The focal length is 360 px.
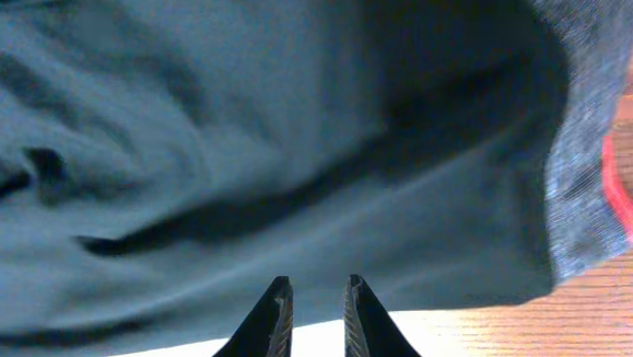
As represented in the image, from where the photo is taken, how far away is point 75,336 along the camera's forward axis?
243 millimetres

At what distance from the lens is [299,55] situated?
14.7 centimetres

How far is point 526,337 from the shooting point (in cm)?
19.1

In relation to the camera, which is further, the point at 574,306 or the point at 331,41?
the point at 574,306

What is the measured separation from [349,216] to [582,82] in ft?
0.361

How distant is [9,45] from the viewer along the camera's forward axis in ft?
0.531

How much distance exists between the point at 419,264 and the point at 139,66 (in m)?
0.164

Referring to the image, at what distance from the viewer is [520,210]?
0.162 m

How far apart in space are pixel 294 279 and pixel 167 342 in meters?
0.107

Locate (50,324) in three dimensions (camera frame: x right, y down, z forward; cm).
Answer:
(-18.0, 9.9, 24.0)

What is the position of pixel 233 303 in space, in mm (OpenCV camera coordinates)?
(-49, 75, 212)

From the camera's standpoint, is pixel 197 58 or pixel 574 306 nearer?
pixel 197 58

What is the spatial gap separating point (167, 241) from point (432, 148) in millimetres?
148

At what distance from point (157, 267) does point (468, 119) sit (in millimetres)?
179

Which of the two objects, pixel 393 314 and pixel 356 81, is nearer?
pixel 356 81

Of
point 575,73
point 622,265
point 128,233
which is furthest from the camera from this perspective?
point 128,233

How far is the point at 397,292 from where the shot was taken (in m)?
0.191

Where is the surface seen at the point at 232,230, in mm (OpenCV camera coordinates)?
(-44, 27, 188)

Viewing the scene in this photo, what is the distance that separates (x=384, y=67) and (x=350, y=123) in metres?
0.027

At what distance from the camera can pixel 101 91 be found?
0.165 meters

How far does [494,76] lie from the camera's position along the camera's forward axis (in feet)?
0.455

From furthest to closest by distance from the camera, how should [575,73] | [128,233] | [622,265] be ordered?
[128,233] → [622,265] → [575,73]

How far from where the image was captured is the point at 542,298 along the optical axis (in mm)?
179
